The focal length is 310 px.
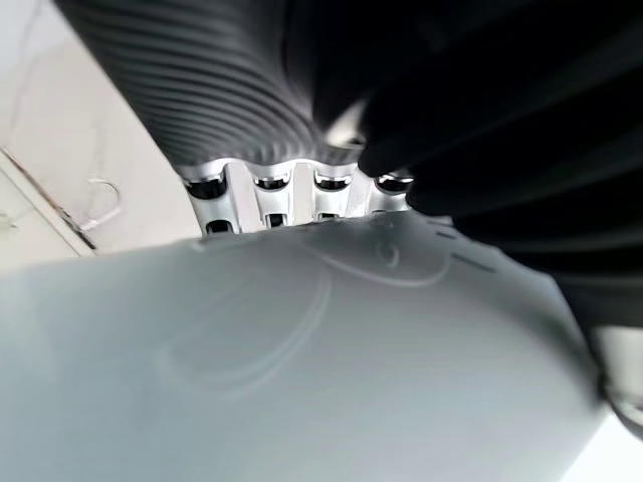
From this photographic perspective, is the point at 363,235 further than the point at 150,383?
Yes

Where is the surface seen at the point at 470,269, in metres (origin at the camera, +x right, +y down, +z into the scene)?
(0.040, 0.003, 0.088)

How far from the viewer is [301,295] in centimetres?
7.6

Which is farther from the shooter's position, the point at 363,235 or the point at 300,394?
the point at 363,235

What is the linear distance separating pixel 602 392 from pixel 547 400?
0.017 meters

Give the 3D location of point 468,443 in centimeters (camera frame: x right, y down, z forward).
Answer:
(2.9, 3.8, 6.5)

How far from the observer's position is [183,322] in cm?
6.8

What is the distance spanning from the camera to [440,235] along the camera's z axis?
3.72 inches

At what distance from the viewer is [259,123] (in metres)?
0.075

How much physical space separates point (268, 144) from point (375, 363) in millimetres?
60

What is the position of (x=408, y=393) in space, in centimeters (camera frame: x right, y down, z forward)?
(1.7, 2.8, 6.6)

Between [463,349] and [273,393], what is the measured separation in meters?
0.044

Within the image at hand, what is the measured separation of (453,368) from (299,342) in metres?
0.035

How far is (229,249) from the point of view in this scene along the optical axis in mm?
82

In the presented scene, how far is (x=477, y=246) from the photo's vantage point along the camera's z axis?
0.308ft

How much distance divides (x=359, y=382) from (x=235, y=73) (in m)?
0.066

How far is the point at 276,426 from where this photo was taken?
0.059 metres

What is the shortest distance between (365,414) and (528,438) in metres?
0.039

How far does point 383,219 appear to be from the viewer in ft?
0.312

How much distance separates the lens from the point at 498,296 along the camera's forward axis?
0.083 metres
